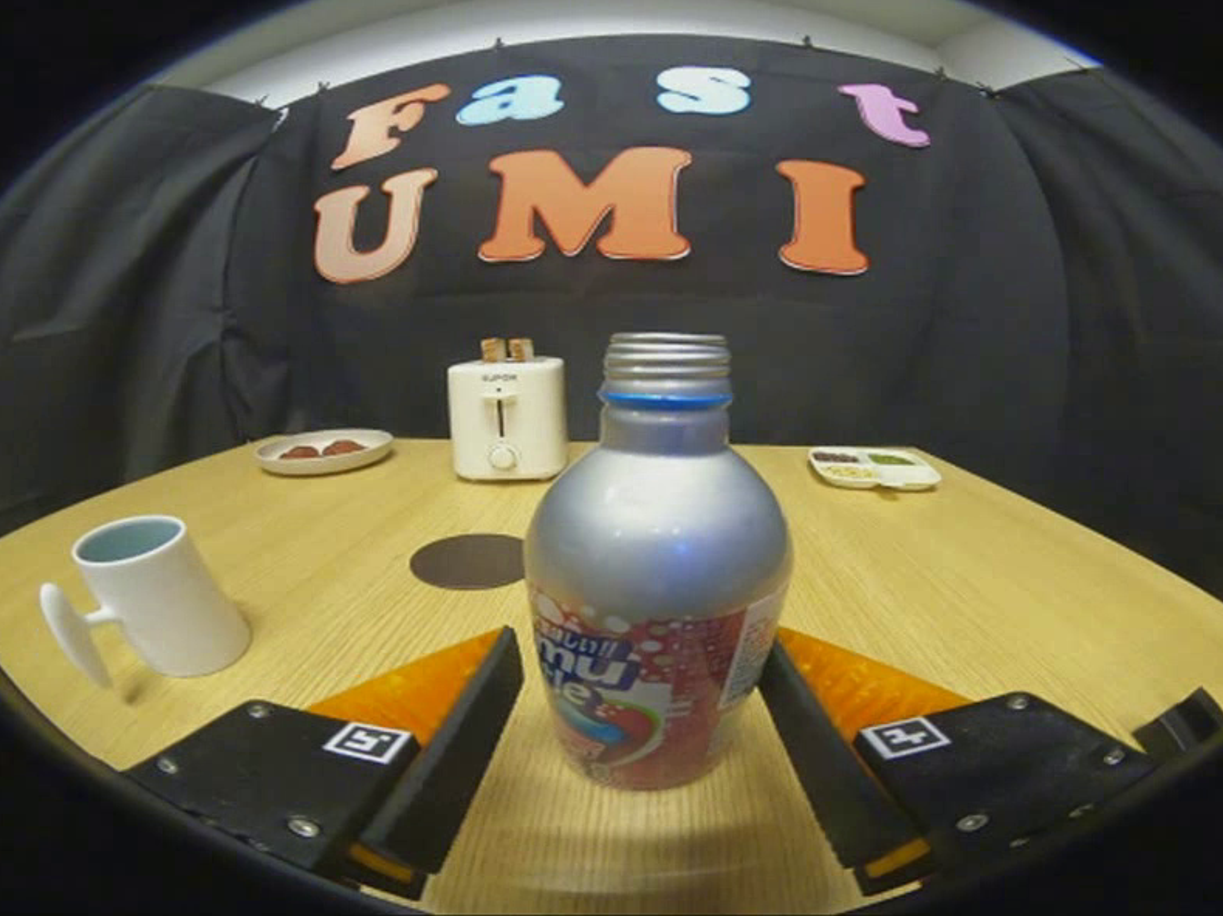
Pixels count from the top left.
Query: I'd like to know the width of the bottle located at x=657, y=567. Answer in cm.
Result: about 6.3 centimeters
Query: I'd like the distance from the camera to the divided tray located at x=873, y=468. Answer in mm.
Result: about 584 millimeters
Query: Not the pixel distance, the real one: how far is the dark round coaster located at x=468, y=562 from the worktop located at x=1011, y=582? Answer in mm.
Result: about 427 millimeters
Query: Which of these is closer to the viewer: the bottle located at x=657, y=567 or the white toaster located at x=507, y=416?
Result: the bottle
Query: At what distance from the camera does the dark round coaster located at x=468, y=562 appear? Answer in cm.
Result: about 36.3 centimeters
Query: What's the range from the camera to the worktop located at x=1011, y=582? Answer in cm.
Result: about 28.2 centimeters
